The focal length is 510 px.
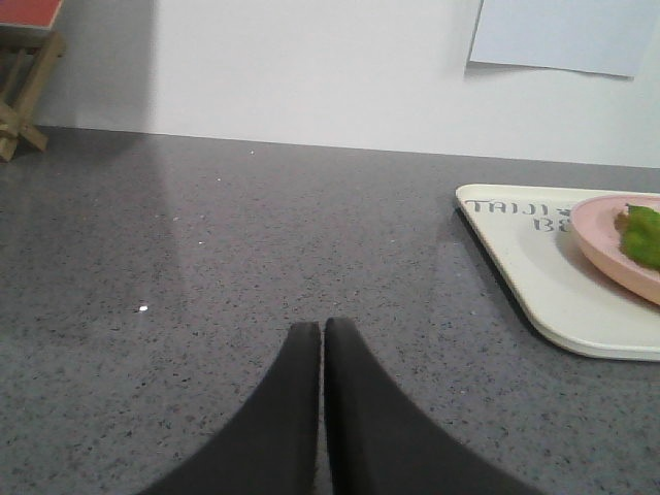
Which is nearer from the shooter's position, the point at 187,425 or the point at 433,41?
the point at 187,425

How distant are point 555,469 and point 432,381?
0.220 ft

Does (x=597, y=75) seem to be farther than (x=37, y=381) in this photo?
Yes

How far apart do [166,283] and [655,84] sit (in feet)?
2.094

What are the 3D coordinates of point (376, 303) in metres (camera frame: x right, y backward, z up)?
(0.039, -0.333, -0.051)

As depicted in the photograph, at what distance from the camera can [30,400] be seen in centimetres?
23.7

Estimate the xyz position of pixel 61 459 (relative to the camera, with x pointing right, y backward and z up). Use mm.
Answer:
(-104, -209, -95)

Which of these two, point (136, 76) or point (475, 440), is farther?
point (136, 76)

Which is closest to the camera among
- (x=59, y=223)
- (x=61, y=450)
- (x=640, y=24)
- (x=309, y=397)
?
(x=309, y=397)

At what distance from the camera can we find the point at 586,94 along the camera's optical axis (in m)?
0.649

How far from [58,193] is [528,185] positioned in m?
0.493

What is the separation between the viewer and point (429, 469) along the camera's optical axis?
6.4cm

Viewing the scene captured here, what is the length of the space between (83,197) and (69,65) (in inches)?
11.43

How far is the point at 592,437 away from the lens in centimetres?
24.0

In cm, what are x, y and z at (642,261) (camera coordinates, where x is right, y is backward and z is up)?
(24.7, -39.0, -2.7)

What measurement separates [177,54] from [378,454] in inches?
26.16

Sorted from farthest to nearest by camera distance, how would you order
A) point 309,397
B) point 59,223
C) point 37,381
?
point 59,223 > point 37,381 > point 309,397

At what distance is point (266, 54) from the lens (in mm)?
649

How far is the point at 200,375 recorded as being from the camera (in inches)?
10.17

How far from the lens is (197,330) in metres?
0.293

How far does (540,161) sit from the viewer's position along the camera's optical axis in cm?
68.7

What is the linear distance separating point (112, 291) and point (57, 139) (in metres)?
0.375

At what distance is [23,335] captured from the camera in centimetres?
27.9
